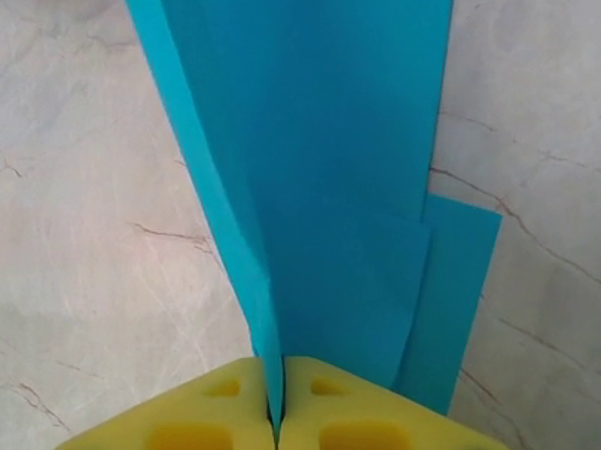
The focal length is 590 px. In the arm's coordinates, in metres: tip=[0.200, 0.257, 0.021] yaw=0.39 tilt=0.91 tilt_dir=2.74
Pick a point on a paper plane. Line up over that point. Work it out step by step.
Paper plane: at (305, 79)
Where the gripper would land: (329, 376)
Offset right in the picture ≈ -0.001 m
Offset up in the picture ≈ 0.053 m
Picture right, in the arm's axes = (cos(yaw), sin(yaw)) = (cos(0.39), sin(0.39)) = (0.925, 0.380)
Picture up, in the arm's axes = (-sin(yaw), cos(yaw)) = (-0.380, 0.925)
Move = offset right × picture right + offset up × picture up = -0.001 × (0.925, 0.380) + 0.053 × (-0.380, 0.925) = (-0.021, 0.049) m
New position = tip + move = (0.200, 0.257) + (-0.021, 0.049) = (0.179, 0.306) m
Distance to move = √((-0.021)² + 0.049²) = 0.053 m
Lined up already (within 0.02 m)? 0.053 ≥ 0.02, so no
